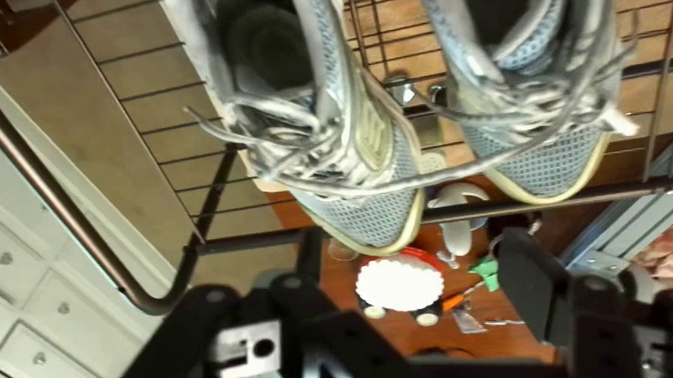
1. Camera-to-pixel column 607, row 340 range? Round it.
The camera is separated from pixel column 607, row 340 by 9 centimeters.
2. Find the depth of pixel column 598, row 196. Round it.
From the viewpoint of this photo, pixel column 598, row 196 is 37 centimeters away.
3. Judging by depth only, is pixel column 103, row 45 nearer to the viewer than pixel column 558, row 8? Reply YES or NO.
NO.
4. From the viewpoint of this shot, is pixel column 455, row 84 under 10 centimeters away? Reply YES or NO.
NO.
